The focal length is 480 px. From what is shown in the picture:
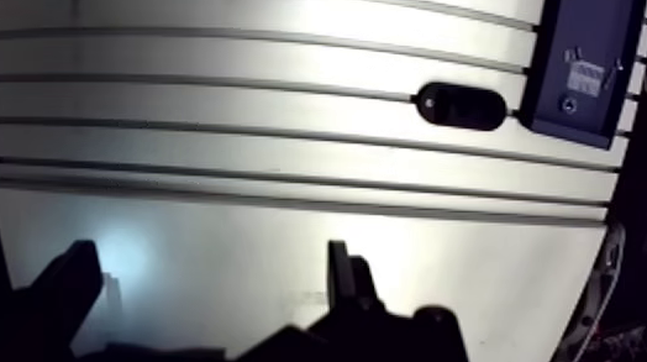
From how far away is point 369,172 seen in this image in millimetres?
516

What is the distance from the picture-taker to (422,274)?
56.3 cm

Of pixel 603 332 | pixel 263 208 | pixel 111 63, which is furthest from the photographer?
pixel 603 332

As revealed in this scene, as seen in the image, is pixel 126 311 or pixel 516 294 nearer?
pixel 126 311

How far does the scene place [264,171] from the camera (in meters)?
0.506

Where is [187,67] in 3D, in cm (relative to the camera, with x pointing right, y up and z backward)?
(-13.6, 11.6, -45.5)

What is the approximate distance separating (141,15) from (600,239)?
629mm

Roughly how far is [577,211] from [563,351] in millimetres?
247

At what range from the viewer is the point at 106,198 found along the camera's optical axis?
1.595ft

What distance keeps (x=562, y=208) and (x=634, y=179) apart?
1499 mm

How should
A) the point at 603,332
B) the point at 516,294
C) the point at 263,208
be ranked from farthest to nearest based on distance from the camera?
1. the point at 603,332
2. the point at 516,294
3. the point at 263,208

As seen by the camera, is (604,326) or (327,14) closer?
(327,14)

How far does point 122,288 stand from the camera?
0.532 metres

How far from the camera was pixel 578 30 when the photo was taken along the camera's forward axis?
0.464m

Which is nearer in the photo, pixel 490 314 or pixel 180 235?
pixel 180 235

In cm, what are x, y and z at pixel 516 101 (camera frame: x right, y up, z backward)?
(21.9, 9.0, -49.9)

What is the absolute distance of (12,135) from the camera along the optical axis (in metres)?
0.460

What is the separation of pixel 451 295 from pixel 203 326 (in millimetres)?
318

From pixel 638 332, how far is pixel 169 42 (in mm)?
2427

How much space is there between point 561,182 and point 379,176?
23.9 centimetres

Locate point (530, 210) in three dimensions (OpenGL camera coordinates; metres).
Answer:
(0.261, -0.035, -0.556)

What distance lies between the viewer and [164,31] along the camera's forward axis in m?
0.443

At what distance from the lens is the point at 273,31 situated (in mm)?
455
